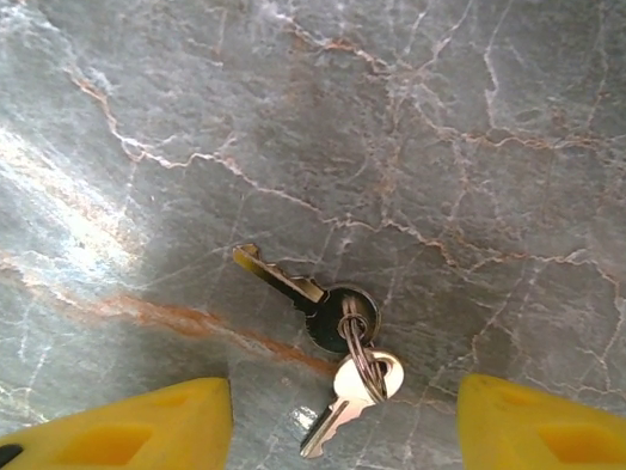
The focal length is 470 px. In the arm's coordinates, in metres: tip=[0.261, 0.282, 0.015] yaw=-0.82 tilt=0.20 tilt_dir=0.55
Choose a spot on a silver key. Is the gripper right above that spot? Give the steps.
Silver key: at (347, 408)
Spot straight below the gripper: (344, 395)
Error right in the image ≈ 0.001 m
Error up in the image ≈ -0.002 m
Image right, in the arm's axes = (cos(yaw), sin(yaw)) = (cos(-0.82), sin(-0.82)) = (0.682, -0.731)
Image up, in the arm's axes = (-sin(yaw), cos(yaw)) = (0.731, 0.682)
Move = error right × image right + error up × image up = 0.001 × (0.682, -0.731) + (-0.002) × (0.731, 0.682) = (-0.001, -0.002) m
New position = tip + move = (0.261, 0.282) + (-0.001, -0.002) = (0.260, 0.280) m
Distance to move = √((-0.001)² + (-0.002)²) = 0.002 m
Lined up (within 0.02 m)? 0.002 < 0.02, so yes
